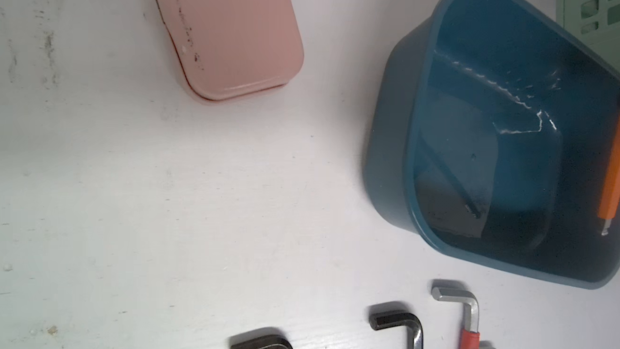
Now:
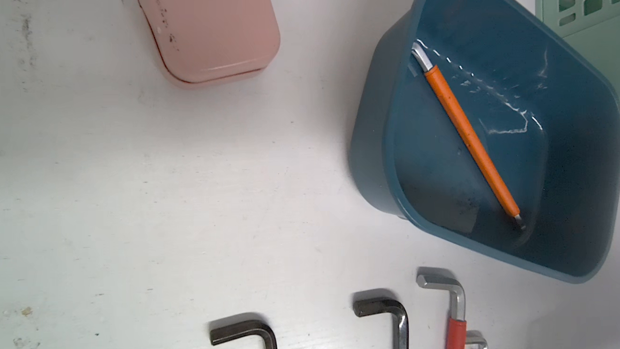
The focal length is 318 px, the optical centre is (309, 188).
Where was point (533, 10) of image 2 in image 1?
[554, 16]
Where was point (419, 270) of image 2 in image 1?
[434, 282]
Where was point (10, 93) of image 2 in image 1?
[33, 112]
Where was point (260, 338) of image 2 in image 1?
out of view
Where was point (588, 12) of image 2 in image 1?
[611, 22]
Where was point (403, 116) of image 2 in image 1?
[422, 129]
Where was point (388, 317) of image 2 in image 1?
[403, 329]
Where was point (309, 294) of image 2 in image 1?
[326, 308]
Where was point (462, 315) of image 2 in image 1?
[475, 327]
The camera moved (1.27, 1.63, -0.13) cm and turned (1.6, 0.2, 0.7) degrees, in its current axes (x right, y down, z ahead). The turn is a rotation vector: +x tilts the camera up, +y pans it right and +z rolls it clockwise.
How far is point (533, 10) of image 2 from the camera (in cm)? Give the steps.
Match in image 1: (554, 16)
Lens distortion: small, but non-square pixels can throw off triangulation
Depth by eye ≈ 33.6 cm
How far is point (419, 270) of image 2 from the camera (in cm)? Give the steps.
Match in image 1: (434, 282)
Lens distortion: small
Corrected for the turn = (434, 282) rotated by (-1.6, -0.2, -0.7) degrees = (435, 290)
Parallax in y = 290 - 270 = 20 px
Pixels from centre = 290 - 188 = 102 px
Depth = (focal length * move down - pixels from centre * move ahead) / parallax = (318 * 1.63 - 102 * (-0.13)) / 20 = (518.34 - (-13.26)) / 20 = 531.6 / 20 = 26.6 cm
